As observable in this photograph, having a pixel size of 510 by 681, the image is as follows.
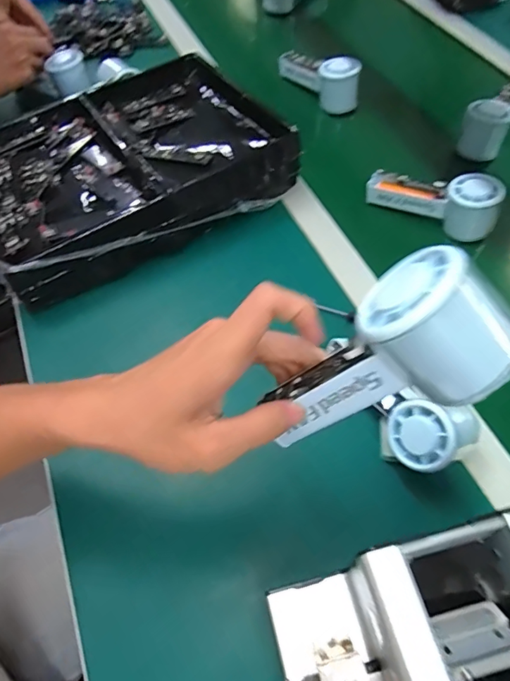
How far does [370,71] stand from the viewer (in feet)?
2.32

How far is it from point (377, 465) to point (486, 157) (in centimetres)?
47.1

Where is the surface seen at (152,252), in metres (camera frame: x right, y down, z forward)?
(-0.121, -0.105, 0.567)

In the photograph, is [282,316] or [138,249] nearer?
[282,316]

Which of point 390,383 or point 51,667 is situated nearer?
point 390,383

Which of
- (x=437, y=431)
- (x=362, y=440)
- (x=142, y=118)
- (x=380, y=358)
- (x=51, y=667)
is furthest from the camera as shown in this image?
(x=142, y=118)

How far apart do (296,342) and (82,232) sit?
1.083 ft

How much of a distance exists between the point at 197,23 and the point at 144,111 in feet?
3.88

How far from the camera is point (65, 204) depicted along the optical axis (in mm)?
599

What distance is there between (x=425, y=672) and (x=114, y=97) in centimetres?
73.8

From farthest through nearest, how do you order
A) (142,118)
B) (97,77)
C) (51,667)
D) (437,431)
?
(97,77), (142,118), (51,667), (437,431)

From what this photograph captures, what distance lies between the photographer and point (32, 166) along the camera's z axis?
611 millimetres

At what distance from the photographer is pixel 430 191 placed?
0.58 meters

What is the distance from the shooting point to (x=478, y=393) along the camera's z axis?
222 mm

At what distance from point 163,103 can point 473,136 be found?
43.6 cm

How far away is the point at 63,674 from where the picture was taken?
1.715 ft

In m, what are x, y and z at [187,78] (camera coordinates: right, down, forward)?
(-0.102, -0.394, 0.723)

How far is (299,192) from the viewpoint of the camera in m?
0.62

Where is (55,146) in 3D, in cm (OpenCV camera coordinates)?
(-26.6, -25.9, 64.0)

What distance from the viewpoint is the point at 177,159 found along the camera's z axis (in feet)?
2.03

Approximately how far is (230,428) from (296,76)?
0.70m

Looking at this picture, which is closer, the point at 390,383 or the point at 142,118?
the point at 390,383

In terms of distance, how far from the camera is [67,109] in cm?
66.9
